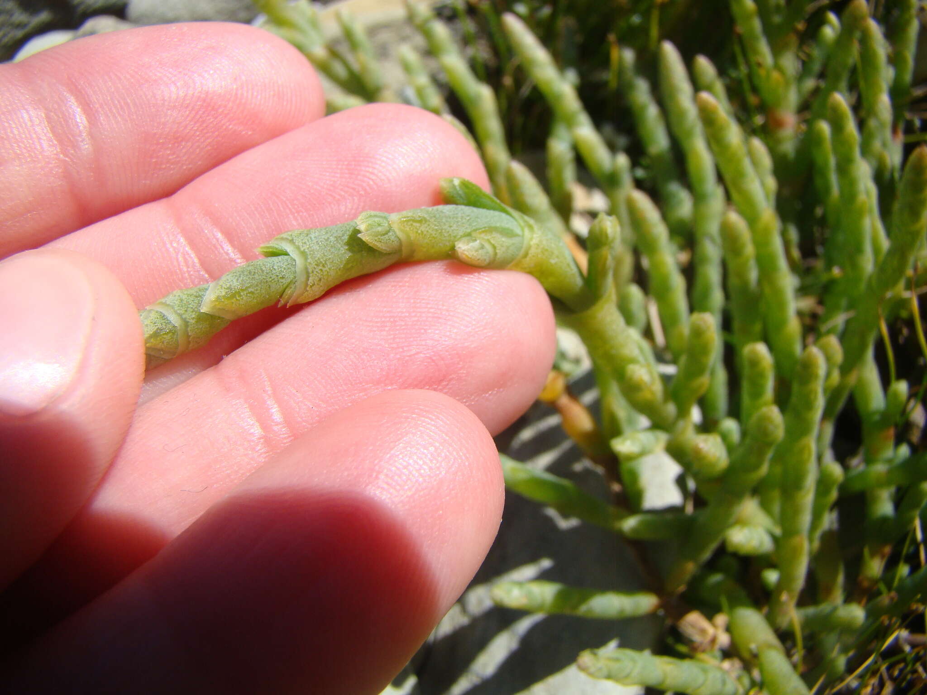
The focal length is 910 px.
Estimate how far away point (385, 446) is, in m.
0.090
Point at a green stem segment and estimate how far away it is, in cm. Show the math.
Location: (363, 257)
Edges: (141, 312), (549, 230)
Span in the image = sqrt((549 - 141)^2 + (312 - 230)^2) = 416 px
Real span ≈ 4.6 cm
Distance = focal length * real span / span in the image = 910 * 4.6 / 416 = 10.1 cm
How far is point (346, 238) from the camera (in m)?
0.101
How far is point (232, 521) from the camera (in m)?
0.087
